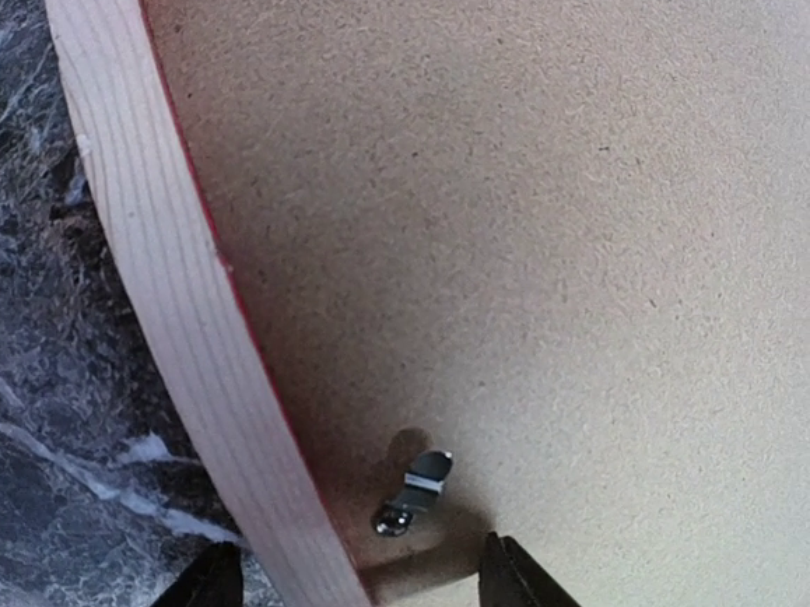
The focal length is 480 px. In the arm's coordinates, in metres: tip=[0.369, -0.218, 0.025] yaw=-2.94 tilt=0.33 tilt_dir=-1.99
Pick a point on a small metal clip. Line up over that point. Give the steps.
Small metal clip: at (428, 470)
Going straight down, the gripper lands at: (360, 561)
Error right in the image: about 0.017 m
Error up in the image: about 0.018 m
Image right, in the arm's axes = (cos(yaw), sin(yaw)) = (cos(-2.94), sin(-2.94)) = (-0.980, -0.200)
Image up, in the arm's axes = (-sin(yaw), cos(yaw)) = (0.200, -0.980)
Move = error right * image right + error up * image up = 0.017 * (-0.980, -0.200) + 0.018 * (0.200, -0.980) = (-0.013, -0.021) m
New position = tip + move = (0.369, -0.218) + (-0.013, -0.021) = (0.356, -0.239) m
Distance to move = sqrt((-0.013)^2 + (-0.021)^2) = 0.025 m
Lined up before moving (within 0.02 m)? 0.025 >= 0.02, so no
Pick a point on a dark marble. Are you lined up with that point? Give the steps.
Dark marble: at (65, 497)
Going straight down, the gripper lands at: (360, 561)
Error right in the image: about -0.064 m
Error up in the image: about 0.014 m
Image right, in the arm's axes = (cos(yaw), sin(yaw)) = (cos(-2.94), sin(-2.94)) = (-0.980, -0.200)
Image up, in the arm's axes = (-sin(yaw), cos(yaw)) = (0.200, -0.980)
Move = error right * image right + error up * image up = -0.064 * (-0.980, -0.200) + 0.014 * (0.200, -0.980) = (0.066, -0.001) m
New position = tip + move = (0.369, -0.218) + (0.066, -0.001) = (0.435, -0.219) m
Distance to move = sqrt(0.066^2 + (-0.001)^2) = 0.066 m
Lined up (within 0.02 m)? 0.066 >= 0.02, so no
